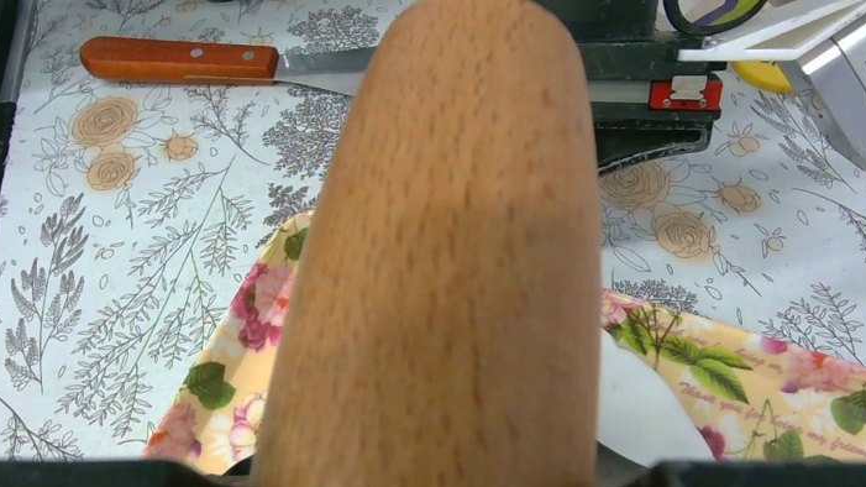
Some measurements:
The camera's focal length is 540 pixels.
Lengthwise, the wooden handle near (119, 58) comes in at around 115 mm.
From the image, the width of the wooden handle near (119, 58) is estimated at 25 mm.
The wooden rolling pin near (424, 464) lies at roughly 44 mm from the camera.
The wooden handle near (119, 58) is at a depth of 311 mm.
